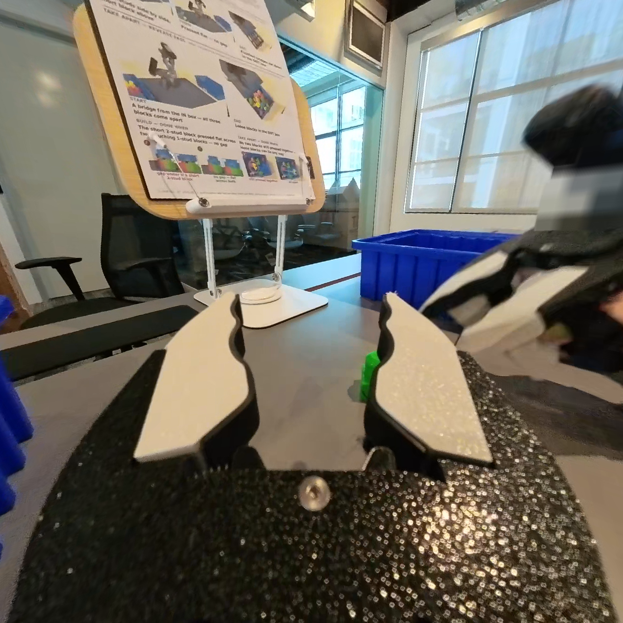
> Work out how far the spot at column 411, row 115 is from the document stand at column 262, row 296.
Approx. 463.7 cm.
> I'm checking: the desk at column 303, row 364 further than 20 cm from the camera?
Yes.
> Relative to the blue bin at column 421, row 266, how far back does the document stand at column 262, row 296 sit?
Approx. 7.4 cm.
